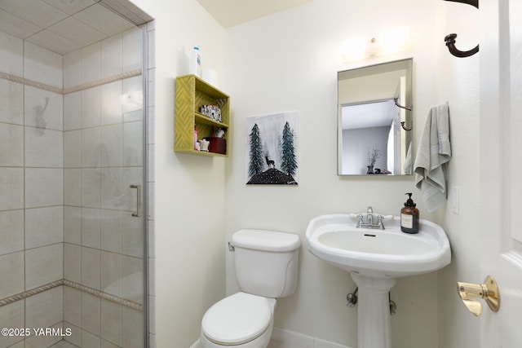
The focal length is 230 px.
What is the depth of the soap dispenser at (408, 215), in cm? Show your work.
Endpoints: (410, 192), (410, 234)
Actual span ≈ 23.0 cm
Span in the image = 234 - 192 = 42 px
Distance = focal length × actual span / span in the image = 230 × 23.0 / 42 = 126.0 cm
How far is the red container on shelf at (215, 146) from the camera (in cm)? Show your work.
Endpoints: (205, 139), (225, 139)
Actual span ≈ 14.4 cm
Span in the image = 225 - 205 = 20 px
Distance = focal length × actual span / span in the image = 230 × 14.4 / 20 = 165.6 cm
